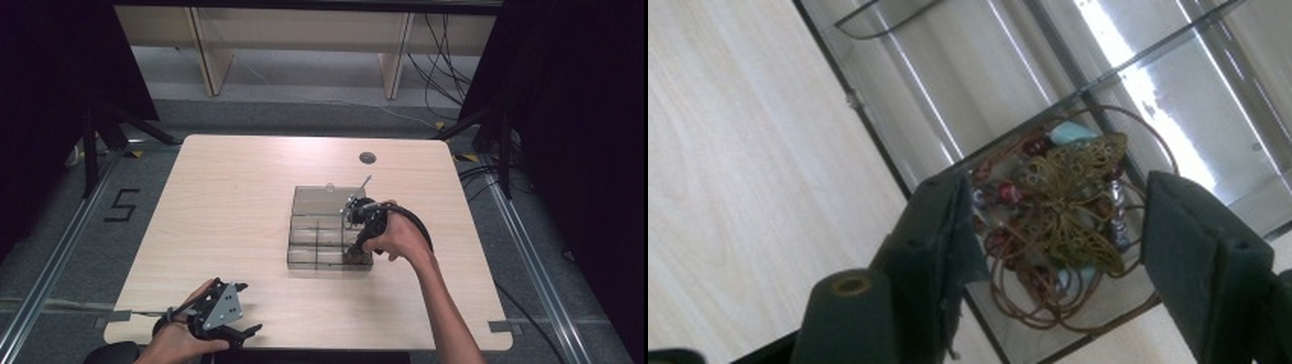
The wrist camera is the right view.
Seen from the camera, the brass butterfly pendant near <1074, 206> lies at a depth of 0.148m.
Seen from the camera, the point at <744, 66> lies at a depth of 0.186m.
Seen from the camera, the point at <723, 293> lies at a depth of 0.191m.
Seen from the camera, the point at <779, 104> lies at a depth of 0.184m.
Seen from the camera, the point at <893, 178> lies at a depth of 0.177m.
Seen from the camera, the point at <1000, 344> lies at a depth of 0.127m.
